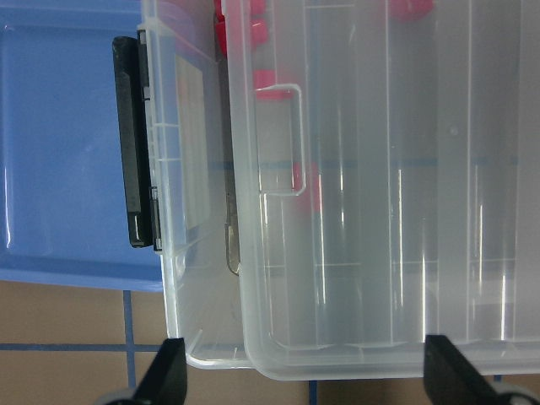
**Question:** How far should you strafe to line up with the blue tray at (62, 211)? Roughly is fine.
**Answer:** 28 cm left

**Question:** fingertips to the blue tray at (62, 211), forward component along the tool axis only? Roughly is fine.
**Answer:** 33 cm

